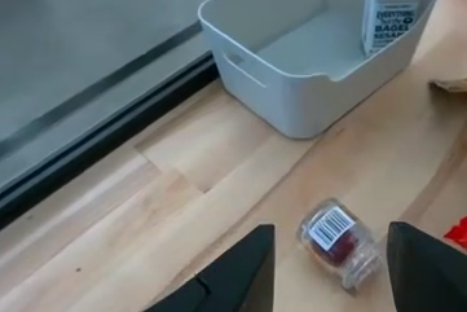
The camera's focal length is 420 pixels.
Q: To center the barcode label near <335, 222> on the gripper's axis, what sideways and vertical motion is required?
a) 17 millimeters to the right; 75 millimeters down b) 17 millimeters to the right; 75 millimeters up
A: a
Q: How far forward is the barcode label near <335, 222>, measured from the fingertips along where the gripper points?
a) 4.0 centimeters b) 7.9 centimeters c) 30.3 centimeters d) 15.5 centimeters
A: d
